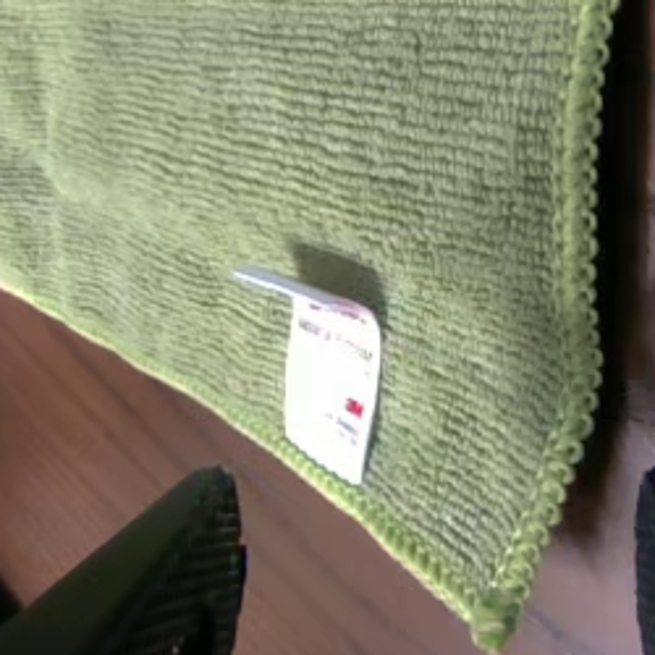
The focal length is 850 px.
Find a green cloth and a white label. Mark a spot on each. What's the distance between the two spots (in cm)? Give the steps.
Green cloth: pixel (208, 14), depth ≈ 14.4 cm
White label: pixel (328, 349), depth ≈ 13.3 cm
Gap in the image plane ≈ 5.9 cm
Depth gap = 14.4 − 13.3 = 1.1 cm
Distance = √(gap in the image plane² + depth gap²) = √(5.9² + 1.1²) = 6.0 cm
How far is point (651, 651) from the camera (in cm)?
8.8
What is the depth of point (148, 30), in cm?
15.7
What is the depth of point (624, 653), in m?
0.11
